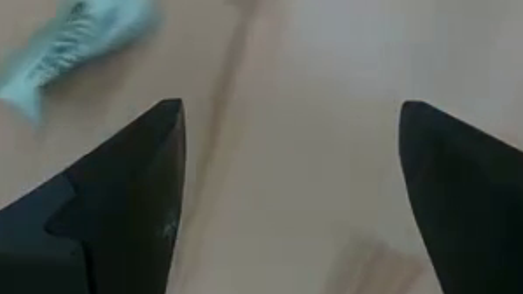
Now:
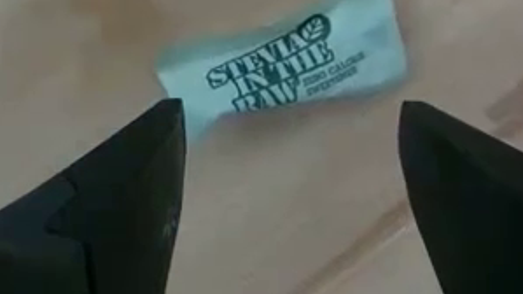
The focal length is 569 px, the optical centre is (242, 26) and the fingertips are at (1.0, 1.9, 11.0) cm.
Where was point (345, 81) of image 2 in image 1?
[112, 29]
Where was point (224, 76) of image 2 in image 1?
[38, 70]
